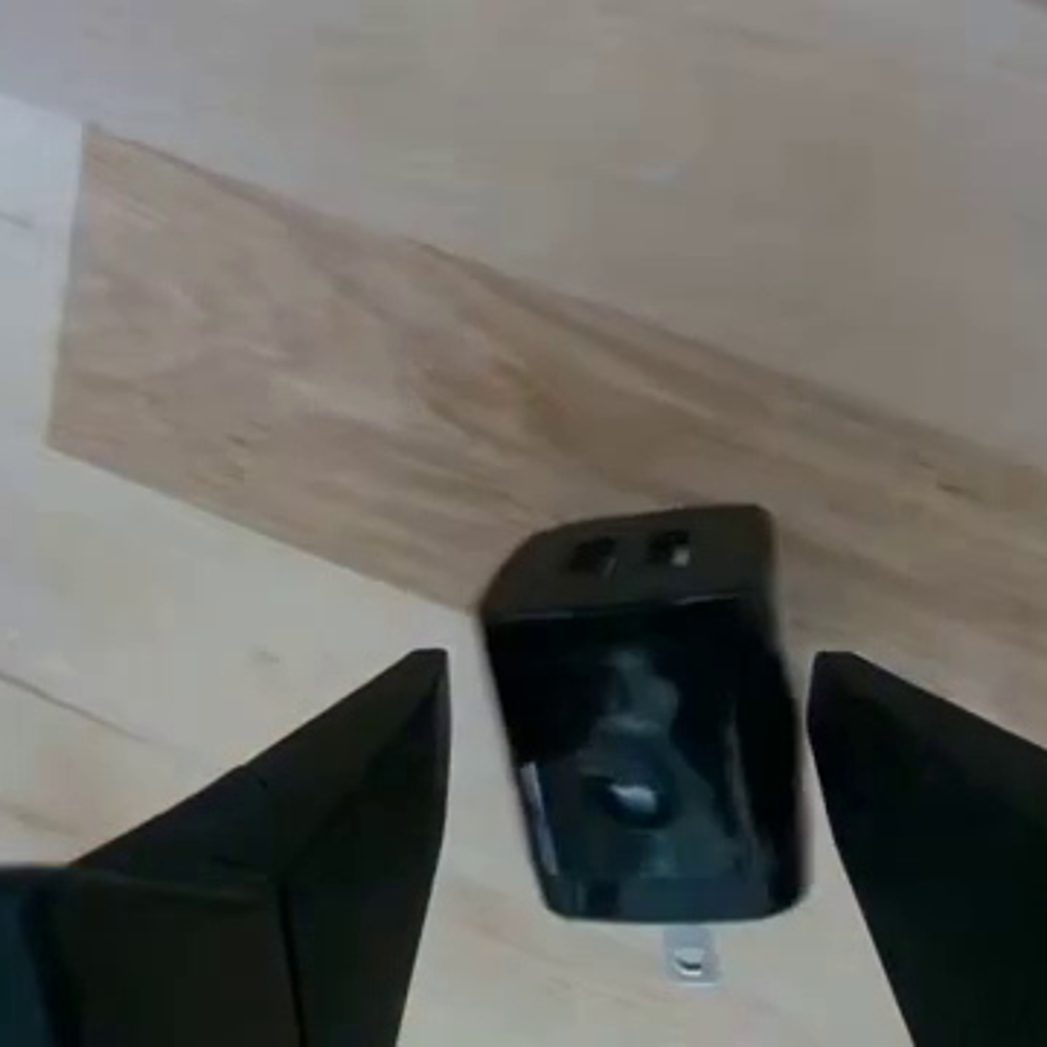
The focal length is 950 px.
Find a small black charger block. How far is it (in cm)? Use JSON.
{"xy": [641, 725], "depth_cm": 9.3}
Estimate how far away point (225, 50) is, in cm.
11.0
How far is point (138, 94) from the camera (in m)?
0.114
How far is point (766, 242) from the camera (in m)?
0.106
